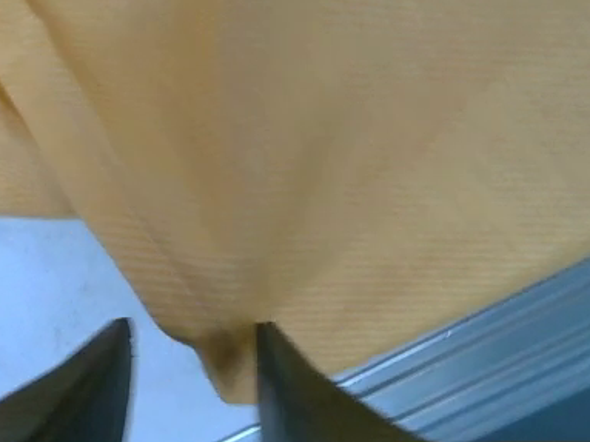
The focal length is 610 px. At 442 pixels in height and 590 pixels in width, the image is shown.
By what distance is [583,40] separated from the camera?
0.825 ft

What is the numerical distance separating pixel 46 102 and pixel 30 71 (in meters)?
0.010

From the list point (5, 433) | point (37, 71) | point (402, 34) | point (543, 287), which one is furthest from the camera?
point (543, 287)

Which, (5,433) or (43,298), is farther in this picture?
(43,298)

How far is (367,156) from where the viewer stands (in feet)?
0.789

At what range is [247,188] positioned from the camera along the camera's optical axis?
219mm

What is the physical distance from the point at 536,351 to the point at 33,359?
25.8cm

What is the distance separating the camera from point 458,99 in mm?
246

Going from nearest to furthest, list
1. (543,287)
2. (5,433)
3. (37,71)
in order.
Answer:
1. (5,433)
2. (37,71)
3. (543,287)

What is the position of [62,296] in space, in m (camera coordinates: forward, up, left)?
(0.249, -0.032, 0.100)

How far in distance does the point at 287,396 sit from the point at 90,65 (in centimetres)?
13.3

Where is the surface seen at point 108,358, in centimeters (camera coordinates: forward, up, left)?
(11.0, -2.6, 3.5)

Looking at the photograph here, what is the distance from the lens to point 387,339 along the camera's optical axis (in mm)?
251

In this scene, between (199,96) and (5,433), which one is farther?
(199,96)

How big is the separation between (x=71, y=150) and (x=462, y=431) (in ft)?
0.941

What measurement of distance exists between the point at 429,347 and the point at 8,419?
0.856 feet

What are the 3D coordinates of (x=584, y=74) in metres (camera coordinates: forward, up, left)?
(0.259, 0.057, -0.114)

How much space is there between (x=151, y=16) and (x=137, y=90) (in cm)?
2.3

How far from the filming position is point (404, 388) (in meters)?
0.325

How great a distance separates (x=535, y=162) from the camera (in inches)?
10.33

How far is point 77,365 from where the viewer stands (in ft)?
0.343

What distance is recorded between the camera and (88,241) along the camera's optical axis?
0.240 metres

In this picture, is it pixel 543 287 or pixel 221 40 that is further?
pixel 543 287
